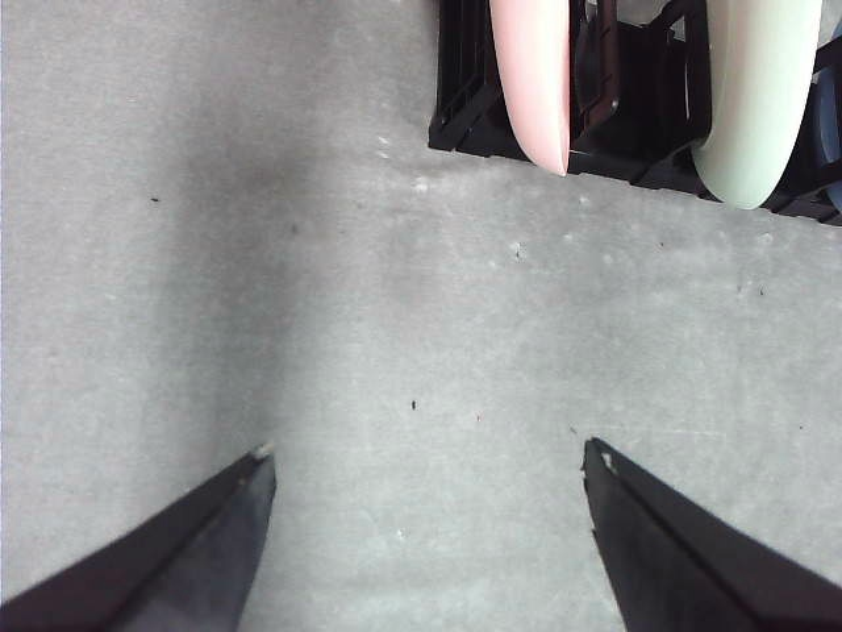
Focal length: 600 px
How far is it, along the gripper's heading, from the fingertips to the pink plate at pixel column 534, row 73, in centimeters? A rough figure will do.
It's 19 centimeters.

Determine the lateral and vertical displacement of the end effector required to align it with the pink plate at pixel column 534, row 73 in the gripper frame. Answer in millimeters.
The gripper should go 47 millimeters to the right and 79 millimeters up.

